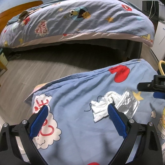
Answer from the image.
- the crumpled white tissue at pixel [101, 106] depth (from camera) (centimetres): 18.0
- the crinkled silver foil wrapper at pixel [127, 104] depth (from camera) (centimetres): 17.3
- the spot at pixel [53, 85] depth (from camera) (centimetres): 21.8
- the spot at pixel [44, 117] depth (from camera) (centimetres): 9.2
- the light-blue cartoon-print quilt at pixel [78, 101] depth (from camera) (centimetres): 19.6
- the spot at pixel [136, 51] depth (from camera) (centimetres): 42.5
